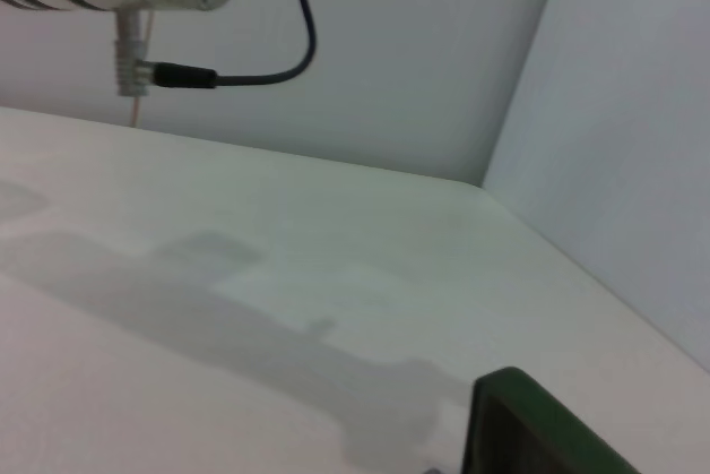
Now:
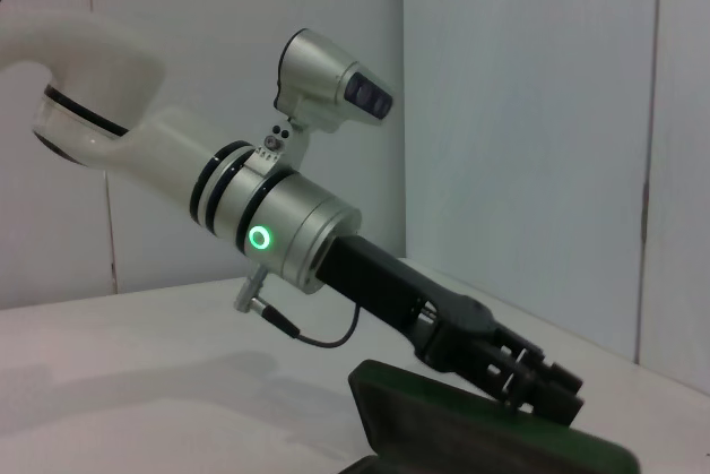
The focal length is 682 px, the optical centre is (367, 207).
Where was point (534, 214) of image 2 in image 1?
[697, 193]
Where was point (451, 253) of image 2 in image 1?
[546, 205]
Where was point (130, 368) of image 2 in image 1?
[119, 244]
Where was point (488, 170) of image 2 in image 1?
[645, 116]
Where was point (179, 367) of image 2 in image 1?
[184, 261]
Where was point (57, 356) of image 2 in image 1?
[26, 198]
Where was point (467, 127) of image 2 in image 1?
[632, 51]
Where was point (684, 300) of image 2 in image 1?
out of view
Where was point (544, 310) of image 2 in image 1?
[664, 318]
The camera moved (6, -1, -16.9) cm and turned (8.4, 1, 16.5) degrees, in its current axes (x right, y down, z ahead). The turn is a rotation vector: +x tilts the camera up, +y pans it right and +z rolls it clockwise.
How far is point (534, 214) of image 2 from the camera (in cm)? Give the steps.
Match in image 1: (697, 193)
Lens distortion: small
With the camera's turn undone = (697, 193) rotated by (-8.4, -1, -16.5) degrees = (679, 201)
Parallax in x = 679 - 534 = 145 px
Pixels from centre = 679 - 367 = 312 px
Depth = (focal length * move right - pixels from centre * move ahead) / parallax = (682 * 6 - 312 * (-16.9)) / 145 = (4092 - (-5272.8)) / 145 = 9364.8 / 145 = 64.6 cm
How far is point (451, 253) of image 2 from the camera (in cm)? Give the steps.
Match in image 1: (546, 205)
Lens distortion: small
With the camera's turn undone = (546, 205) rotated by (-8.4, -1, -16.5) degrees = (541, 255)
Parallax in x = 541 - 451 = 90 px
Pixels from centre = 541 - 367 = 174 px
Depth = (focal length * move right - pixels from centre * move ahead) / parallax = (682 * 6 - 174 * (-16.9)) / 90 = (4092 - (-2940.6)) / 90 = 7032.6 / 90 = 78.1 cm
